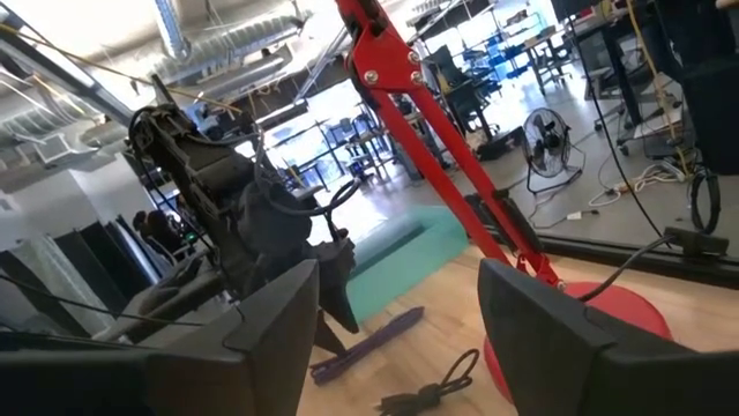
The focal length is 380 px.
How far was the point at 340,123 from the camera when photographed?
16.637 feet

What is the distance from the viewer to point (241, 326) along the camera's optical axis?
65mm

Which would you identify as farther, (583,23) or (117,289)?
(117,289)

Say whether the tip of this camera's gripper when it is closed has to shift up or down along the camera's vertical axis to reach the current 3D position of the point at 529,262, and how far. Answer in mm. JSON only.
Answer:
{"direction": "down", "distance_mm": 25}

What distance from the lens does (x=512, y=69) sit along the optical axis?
4.616m

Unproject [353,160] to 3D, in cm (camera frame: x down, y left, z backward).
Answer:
(-67.9, 16.0, -505.7)

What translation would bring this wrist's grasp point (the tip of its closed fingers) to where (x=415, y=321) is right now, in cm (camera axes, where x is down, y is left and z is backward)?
(13.0, -5.5, -39.1)

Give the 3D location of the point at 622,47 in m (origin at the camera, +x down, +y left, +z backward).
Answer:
(-1.297, -2.055, -2.959)

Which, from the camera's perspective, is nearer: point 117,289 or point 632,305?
point 632,305

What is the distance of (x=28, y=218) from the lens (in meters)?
4.520

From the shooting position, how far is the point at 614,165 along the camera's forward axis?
2758 mm

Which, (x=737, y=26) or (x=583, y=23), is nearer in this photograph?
(x=737, y=26)

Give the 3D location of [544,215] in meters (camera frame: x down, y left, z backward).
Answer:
(0.035, -1.253, -2.616)

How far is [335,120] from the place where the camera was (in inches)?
199.90

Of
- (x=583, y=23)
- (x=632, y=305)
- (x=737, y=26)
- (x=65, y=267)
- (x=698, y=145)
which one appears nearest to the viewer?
(x=632, y=305)

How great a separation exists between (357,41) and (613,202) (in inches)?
101.52

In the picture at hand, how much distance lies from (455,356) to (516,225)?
179mm

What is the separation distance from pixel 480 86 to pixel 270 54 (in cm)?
273.6

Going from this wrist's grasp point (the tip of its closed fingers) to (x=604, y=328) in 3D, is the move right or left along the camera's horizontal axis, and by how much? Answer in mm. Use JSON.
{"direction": "right", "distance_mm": 32}

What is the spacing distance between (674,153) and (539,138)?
2.918 ft

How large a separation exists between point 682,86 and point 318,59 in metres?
4.105

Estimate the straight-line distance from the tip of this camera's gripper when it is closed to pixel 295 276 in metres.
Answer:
0.033

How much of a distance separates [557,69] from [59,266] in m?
6.449

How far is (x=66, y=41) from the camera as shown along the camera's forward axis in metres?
3.135

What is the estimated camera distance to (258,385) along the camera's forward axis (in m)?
0.060

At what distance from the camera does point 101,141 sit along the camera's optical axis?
4489 mm

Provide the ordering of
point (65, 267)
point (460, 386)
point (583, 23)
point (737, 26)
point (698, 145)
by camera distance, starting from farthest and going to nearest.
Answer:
point (65, 267) → point (583, 23) → point (698, 145) → point (737, 26) → point (460, 386)
